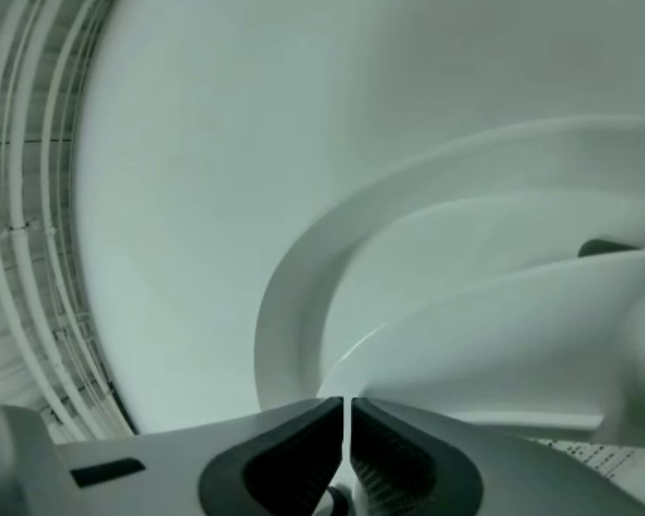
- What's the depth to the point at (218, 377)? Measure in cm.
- roughly 28.3 centimeters
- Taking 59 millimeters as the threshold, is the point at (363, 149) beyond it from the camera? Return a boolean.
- true
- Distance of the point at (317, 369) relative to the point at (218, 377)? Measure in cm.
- roughly 18.5 centimeters
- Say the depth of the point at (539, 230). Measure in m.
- roughly 0.080 meters
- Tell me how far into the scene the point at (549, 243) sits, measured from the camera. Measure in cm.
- roughly 7.7 centimeters
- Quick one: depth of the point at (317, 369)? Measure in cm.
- roughly 18.5 centimeters
